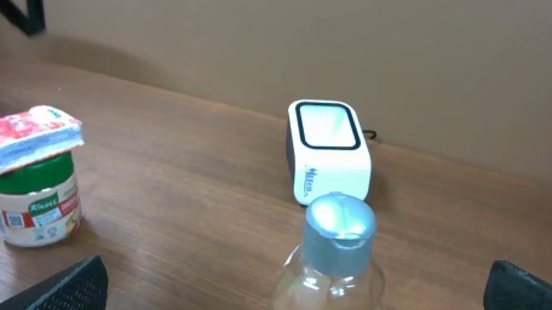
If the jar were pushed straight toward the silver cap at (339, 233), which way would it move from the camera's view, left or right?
right
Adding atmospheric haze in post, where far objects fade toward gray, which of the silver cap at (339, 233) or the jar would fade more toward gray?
the jar
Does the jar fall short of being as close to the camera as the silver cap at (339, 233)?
yes
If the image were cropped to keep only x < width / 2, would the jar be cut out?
no
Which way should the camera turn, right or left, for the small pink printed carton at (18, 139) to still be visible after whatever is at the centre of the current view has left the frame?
left
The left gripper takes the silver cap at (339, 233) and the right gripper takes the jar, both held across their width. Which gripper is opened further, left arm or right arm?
right arm
